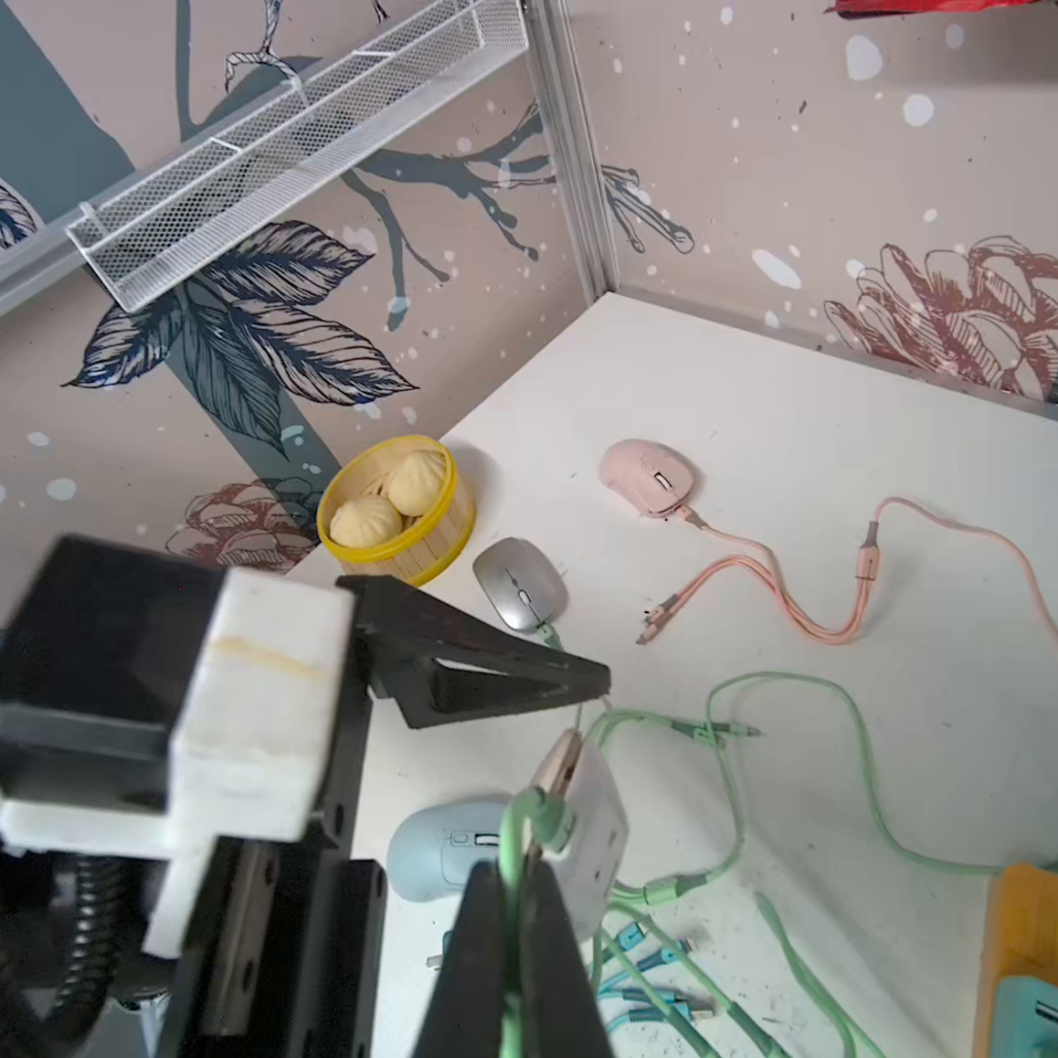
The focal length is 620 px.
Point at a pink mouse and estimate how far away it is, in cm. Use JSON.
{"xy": [646, 470], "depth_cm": 59.4}
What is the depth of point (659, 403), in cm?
69.8
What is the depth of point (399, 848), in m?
0.46
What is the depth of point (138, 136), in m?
0.54
